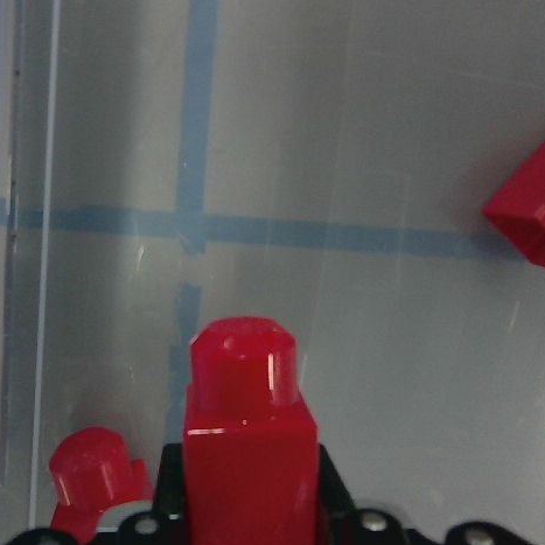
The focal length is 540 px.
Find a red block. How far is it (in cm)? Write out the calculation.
Position in the image: (251, 431)
Edges: (183, 438), (316, 438)
Span in the image = 316 - 183 = 133 px
Physical span ≈ 3.1 cm
Depth = focal length · physical span / span in the image = 540 · 3.1 / 133 = 12.6 cm
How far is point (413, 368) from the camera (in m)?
0.21
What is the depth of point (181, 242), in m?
0.19
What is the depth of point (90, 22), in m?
0.18
